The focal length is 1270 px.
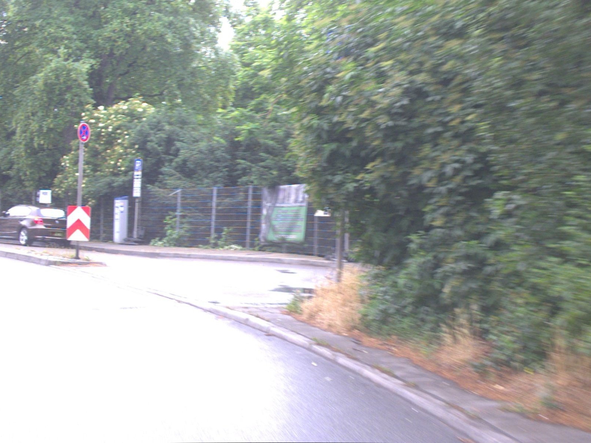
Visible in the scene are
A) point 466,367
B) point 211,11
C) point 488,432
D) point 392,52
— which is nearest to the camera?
point 488,432

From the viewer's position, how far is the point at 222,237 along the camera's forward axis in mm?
39443

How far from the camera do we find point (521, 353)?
9.72 metres

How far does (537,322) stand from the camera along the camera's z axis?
9847 mm

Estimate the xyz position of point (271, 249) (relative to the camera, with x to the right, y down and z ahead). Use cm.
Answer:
(-70, 81, 3649)

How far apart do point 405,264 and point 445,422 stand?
533 cm

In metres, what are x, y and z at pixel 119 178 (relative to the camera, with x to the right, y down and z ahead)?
(-6.20, -1.52, 44.50)

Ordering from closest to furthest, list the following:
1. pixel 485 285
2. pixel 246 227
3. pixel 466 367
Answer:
pixel 466 367
pixel 485 285
pixel 246 227

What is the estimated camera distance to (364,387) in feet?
33.6

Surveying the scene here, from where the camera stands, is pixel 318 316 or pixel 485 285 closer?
pixel 485 285

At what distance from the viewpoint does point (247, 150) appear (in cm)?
4129

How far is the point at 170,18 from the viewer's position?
164ft

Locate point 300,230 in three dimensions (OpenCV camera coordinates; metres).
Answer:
(0.14, 0.25, 34.31)

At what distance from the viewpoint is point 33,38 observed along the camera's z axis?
52747 mm

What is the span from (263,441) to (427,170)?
15.7ft

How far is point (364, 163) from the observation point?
42.8ft

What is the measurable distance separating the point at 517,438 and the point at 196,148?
3576 cm

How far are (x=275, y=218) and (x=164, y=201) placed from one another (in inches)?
355

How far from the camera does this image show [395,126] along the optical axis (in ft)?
38.2

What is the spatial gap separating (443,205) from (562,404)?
12.1 feet

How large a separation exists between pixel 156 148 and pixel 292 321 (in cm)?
3144

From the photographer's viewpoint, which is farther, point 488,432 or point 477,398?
point 477,398

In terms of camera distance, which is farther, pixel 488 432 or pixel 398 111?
pixel 398 111
